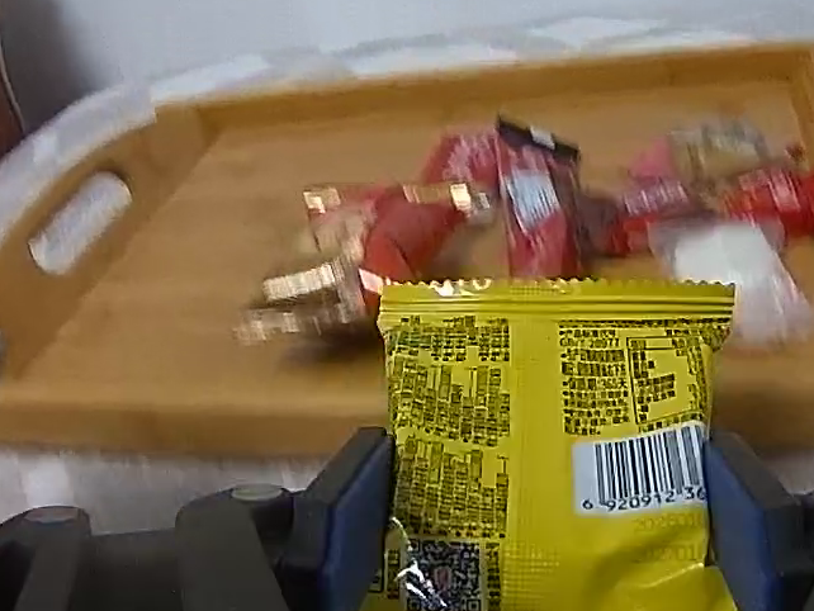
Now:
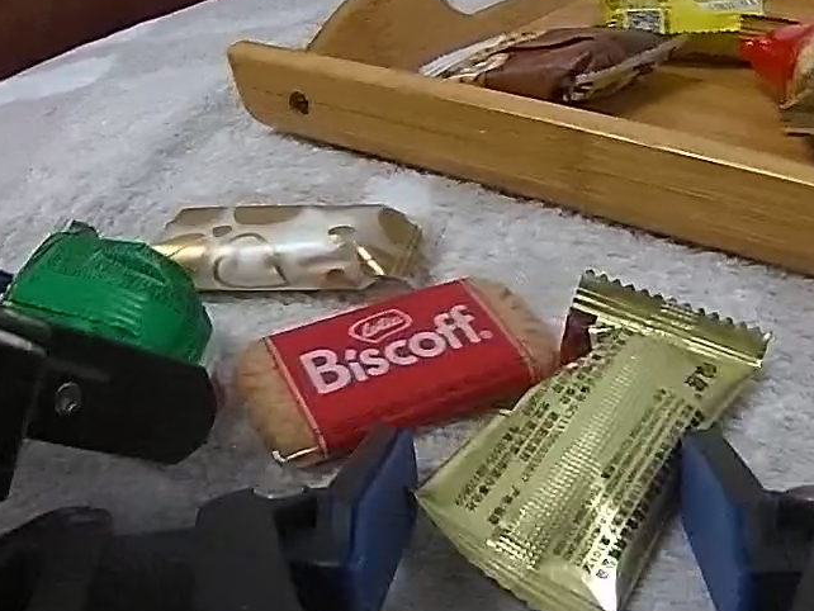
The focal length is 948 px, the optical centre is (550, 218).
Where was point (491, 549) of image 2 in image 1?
out of view
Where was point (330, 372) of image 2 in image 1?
out of view
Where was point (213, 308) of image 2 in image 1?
out of view
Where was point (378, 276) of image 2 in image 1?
hidden
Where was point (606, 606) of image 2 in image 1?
out of view
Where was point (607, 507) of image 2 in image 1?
out of view
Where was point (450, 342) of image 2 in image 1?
out of view
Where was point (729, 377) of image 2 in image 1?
hidden
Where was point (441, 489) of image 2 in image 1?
out of view
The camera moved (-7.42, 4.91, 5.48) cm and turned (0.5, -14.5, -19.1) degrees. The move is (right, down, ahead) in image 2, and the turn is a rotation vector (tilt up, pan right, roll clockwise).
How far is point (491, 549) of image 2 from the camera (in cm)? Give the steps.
Match in image 1: out of view, so can't triangulate
Estimated depth ≈ 13.3 cm
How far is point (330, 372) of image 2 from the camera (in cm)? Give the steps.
Match in image 1: out of view, so can't triangulate
Estimated depth ≈ 17.7 cm
